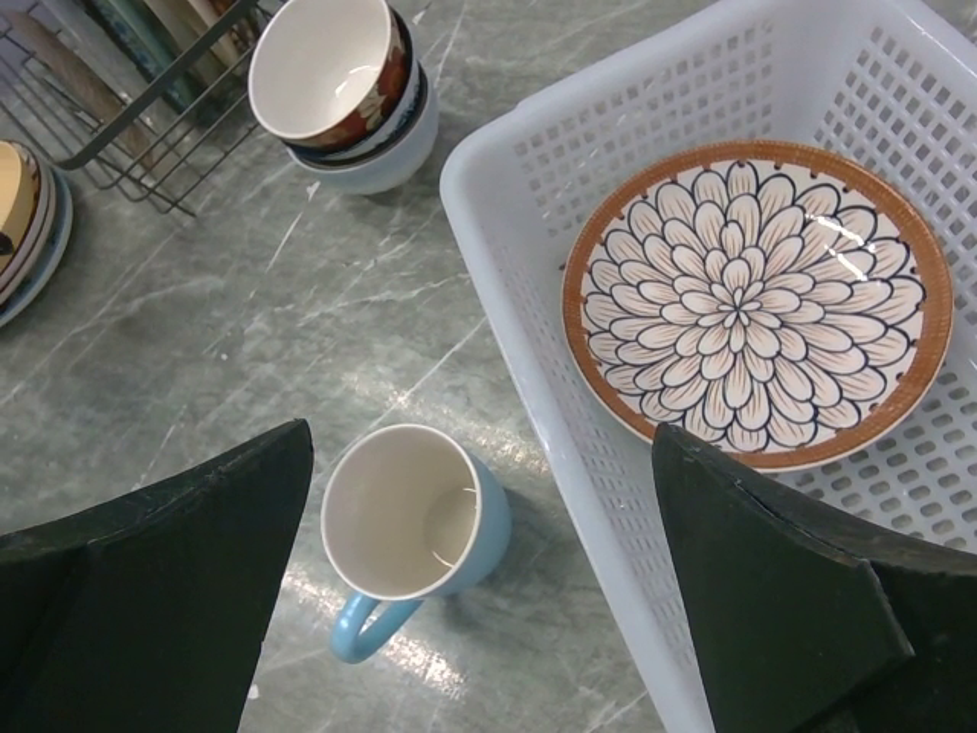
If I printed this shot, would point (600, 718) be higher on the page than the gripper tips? No
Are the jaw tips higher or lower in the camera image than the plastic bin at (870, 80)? Lower
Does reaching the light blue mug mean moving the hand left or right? Left
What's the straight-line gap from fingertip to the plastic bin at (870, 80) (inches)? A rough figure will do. 13 inches
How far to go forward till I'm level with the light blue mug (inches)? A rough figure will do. 3 inches
